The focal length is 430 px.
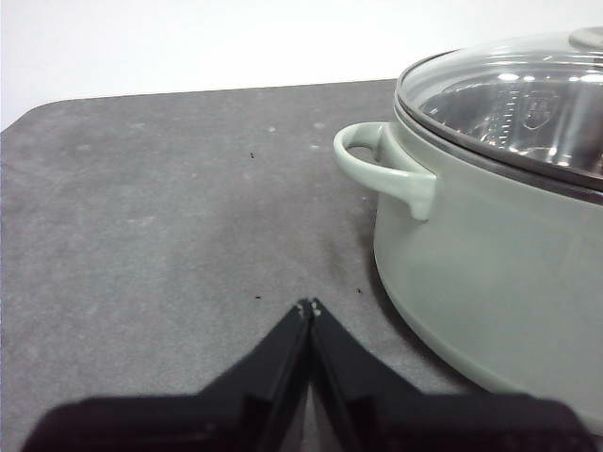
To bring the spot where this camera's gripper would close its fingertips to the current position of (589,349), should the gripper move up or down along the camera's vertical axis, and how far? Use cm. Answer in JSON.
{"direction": "down", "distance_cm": 2.3}

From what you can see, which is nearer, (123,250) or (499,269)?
(499,269)

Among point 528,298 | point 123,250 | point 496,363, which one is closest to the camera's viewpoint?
point 528,298

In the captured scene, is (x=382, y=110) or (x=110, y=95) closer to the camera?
(x=382, y=110)

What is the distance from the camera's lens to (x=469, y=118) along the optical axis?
30.6 cm

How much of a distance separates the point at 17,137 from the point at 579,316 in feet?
2.172

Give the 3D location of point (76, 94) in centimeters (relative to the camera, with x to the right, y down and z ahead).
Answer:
(-38.0, -21.7, 70.5)

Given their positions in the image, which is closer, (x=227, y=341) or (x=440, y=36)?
(x=227, y=341)

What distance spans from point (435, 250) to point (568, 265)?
5.9cm

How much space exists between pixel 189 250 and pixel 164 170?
0.161 meters

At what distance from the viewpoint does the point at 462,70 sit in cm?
29.9

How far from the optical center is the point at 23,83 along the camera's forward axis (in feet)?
2.232

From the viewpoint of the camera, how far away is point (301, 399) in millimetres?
111

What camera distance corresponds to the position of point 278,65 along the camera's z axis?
0.733 meters

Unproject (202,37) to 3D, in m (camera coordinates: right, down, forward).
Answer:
(-0.170, -0.303, 0.687)

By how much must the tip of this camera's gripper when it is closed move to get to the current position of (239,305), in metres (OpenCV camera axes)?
(-0.048, 0.029, 0.167)

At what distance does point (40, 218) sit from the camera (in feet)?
1.317

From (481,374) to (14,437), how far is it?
245mm

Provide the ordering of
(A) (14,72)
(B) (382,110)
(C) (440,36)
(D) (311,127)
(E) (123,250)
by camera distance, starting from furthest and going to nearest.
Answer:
(C) (440,36) → (A) (14,72) → (B) (382,110) → (D) (311,127) → (E) (123,250)

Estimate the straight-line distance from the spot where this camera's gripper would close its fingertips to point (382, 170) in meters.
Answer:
0.090

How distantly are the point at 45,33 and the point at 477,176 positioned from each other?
0.717 metres

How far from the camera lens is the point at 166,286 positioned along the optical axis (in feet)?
1.046

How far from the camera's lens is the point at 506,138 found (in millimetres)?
321

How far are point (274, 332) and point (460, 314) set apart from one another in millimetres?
135

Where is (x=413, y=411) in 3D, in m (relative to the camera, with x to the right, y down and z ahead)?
(0.013, 0.023, 0.054)

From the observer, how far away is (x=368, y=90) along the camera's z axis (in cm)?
70.6

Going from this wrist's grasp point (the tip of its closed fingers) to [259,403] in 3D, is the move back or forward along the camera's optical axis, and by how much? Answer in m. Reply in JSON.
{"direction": "back", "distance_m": 0.067}
